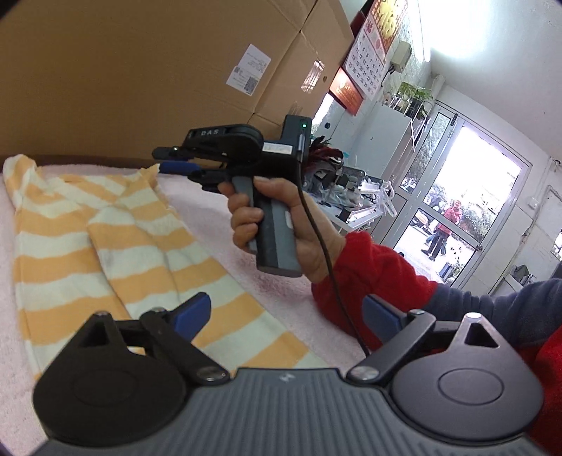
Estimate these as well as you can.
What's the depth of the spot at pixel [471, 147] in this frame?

178.3 cm.

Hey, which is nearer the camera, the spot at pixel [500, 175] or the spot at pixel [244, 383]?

The spot at pixel [244, 383].

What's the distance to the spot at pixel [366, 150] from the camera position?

116.6 cm.

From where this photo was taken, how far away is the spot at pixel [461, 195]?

189.1 cm.

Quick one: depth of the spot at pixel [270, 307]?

24.8 cm.

